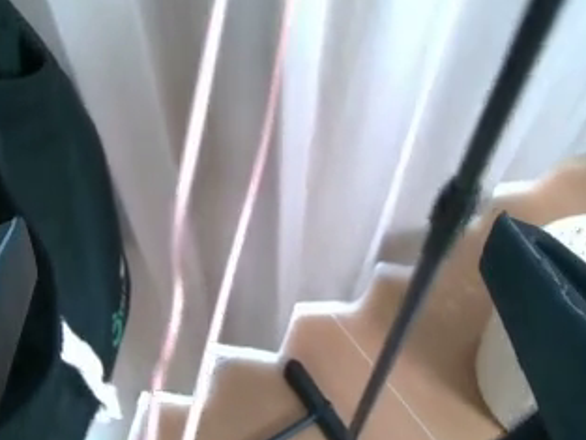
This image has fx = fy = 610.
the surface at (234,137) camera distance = 72.6 centimeters
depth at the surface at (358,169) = 95.0 centimeters
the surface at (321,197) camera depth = 98.8 centimeters
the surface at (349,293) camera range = 131.5 centimeters
